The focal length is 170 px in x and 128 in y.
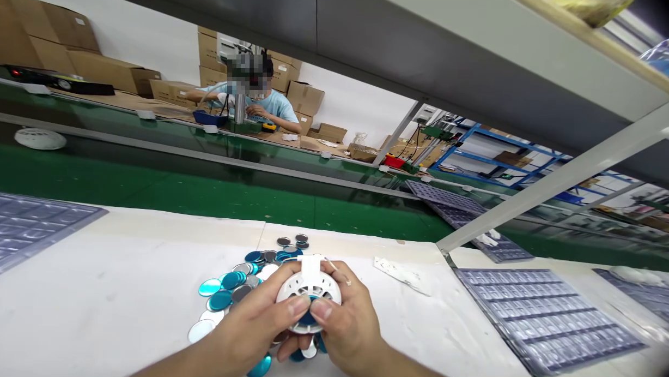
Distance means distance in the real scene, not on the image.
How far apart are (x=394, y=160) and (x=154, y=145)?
110.8 cm

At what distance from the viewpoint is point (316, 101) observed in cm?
211.7

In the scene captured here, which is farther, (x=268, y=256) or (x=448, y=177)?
(x=448, y=177)

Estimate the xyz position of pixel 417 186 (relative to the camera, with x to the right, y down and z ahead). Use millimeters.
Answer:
(397, -10, 840)

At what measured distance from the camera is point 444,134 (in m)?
0.952

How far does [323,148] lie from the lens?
1.017 metres

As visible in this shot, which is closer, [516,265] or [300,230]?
[300,230]

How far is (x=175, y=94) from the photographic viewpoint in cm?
187.3

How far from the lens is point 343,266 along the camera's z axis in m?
0.204

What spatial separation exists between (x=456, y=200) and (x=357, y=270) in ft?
2.480

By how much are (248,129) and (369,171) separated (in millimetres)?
751

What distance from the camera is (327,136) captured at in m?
2.624

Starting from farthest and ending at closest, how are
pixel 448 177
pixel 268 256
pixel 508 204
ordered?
pixel 448 177
pixel 508 204
pixel 268 256

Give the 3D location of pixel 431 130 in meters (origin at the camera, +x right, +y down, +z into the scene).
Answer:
(0.570, -0.455, 1.027)

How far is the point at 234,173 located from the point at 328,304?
3.756 feet

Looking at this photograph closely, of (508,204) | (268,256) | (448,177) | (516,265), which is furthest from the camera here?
(448,177)

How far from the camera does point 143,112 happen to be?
26.88 inches

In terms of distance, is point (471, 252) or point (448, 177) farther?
point (448, 177)

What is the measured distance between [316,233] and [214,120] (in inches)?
35.48

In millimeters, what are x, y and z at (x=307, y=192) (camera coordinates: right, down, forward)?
(-167, 29, 1027)

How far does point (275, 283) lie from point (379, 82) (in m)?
0.890

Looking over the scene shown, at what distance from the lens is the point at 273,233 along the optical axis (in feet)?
1.191

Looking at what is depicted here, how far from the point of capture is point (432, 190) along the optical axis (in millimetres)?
883
